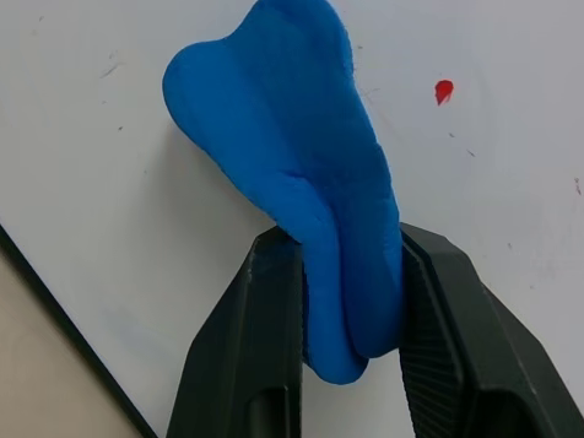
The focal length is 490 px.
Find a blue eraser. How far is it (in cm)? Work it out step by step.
Pixel: (265, 97)
Edge pixels: (235, 30), (400, 330)
Apparent size = √((400 - 235)² + (330 - 30)²) = 342 px
Physical size ≈ 6.6 cm
Distance from the camera = focal length · physical size / apparent size = 490 · 6.6 / 342 = 9.5 cm
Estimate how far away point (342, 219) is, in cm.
8.8
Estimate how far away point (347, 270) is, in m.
0.086
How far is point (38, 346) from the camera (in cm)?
11.9
